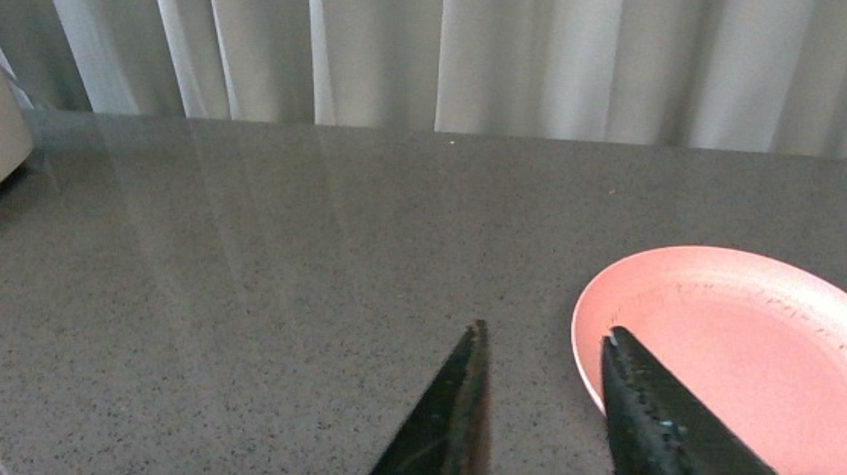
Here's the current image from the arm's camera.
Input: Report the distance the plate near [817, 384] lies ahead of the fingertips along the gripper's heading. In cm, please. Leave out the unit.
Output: 21
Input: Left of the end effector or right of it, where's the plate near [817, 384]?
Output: right
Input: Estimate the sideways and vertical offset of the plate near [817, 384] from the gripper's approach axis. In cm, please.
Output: 21 right, then 23 down
